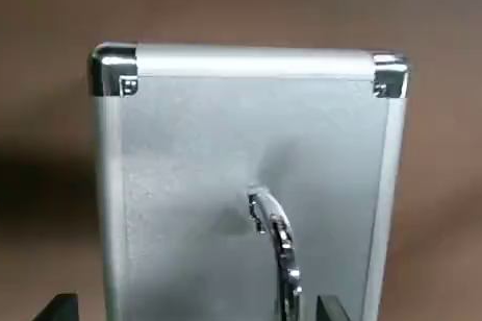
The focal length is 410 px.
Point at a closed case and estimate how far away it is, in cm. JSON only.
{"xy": [188, 227], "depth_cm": 20.4}
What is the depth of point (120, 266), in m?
0.20
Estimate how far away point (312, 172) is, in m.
0.20
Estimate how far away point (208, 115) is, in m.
0.19
